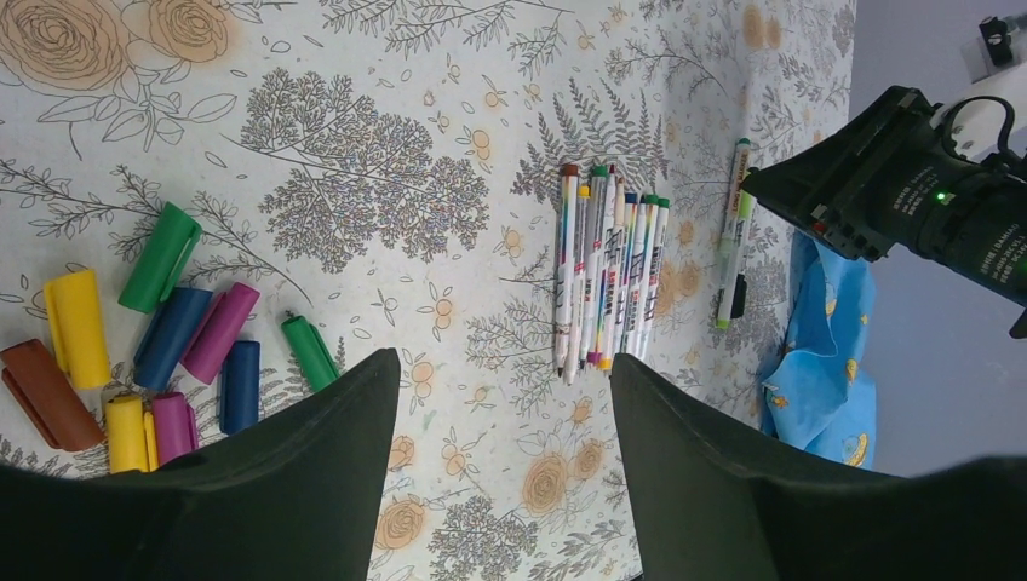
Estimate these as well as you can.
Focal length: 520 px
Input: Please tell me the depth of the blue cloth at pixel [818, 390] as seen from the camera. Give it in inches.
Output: 20.7 inches.
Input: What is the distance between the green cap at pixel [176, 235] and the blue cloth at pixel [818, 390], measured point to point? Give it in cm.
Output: 55.9 centimeters.
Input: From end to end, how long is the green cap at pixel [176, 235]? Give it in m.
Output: 0.039 meters.
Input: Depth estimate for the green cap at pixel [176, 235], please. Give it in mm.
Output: 194 millimeters.
